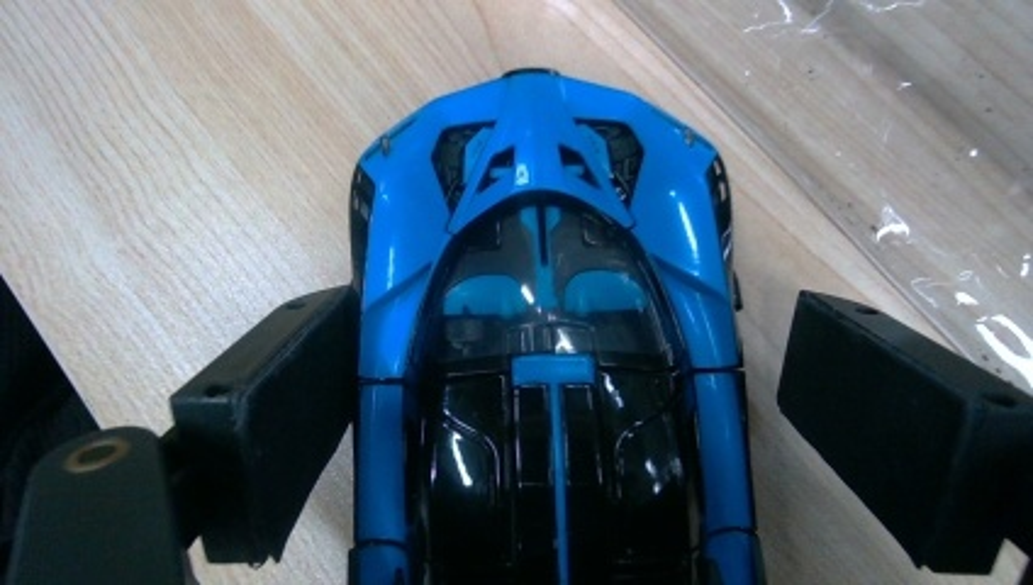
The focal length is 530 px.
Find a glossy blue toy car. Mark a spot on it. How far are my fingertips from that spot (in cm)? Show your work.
Where the fingertips would meet: pixel (557, 323), depth ≈ 11.2 cm
Glossy blue toy car: pixel (554, 459), depth ≈ 6.7 cm
Forward = object depth − fingertip depth = 6.7 − 11.2 = -4.5 cm
Right of the fingertips ≈ -0.4 cm
Down from the fingertips ≈ 1.5 cm
Total distance = √(forward² + right² + down²) = √((-4.5)² + (-0.4)² + 1.5²) = 4.8 cm
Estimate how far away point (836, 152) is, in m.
0.121
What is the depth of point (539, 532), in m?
0.065
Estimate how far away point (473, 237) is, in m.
0.092
